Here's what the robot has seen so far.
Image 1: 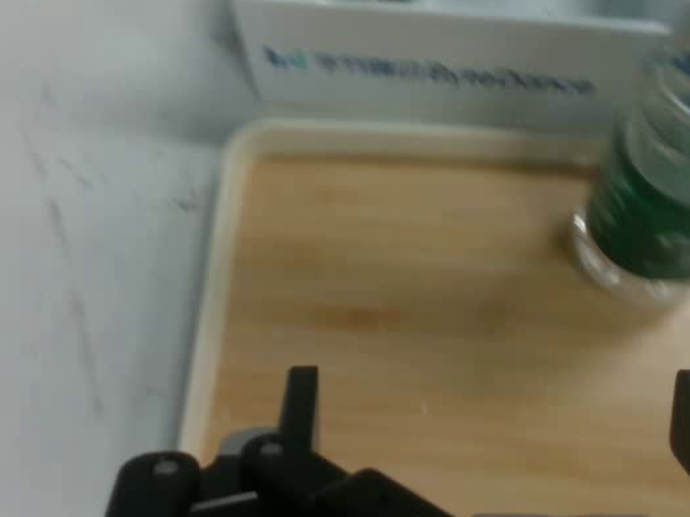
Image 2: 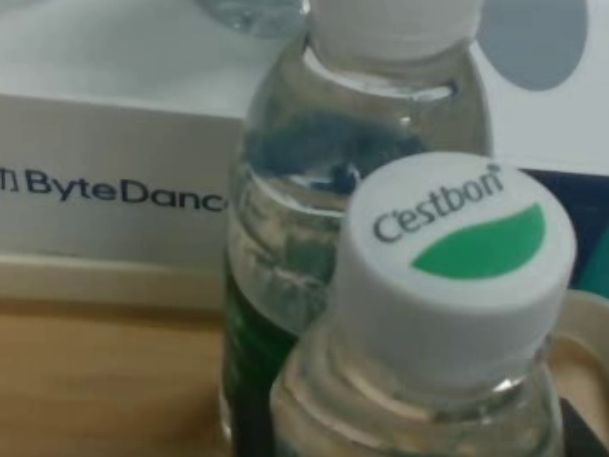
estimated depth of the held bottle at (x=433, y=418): 157 mm
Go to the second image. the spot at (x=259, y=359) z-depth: 265 mm
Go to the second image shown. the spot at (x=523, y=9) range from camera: 361 mm
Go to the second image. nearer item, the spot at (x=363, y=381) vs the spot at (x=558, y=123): The spot at (x=363, y=381)
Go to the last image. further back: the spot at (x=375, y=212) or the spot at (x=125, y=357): The spot at (x=125, y=357)
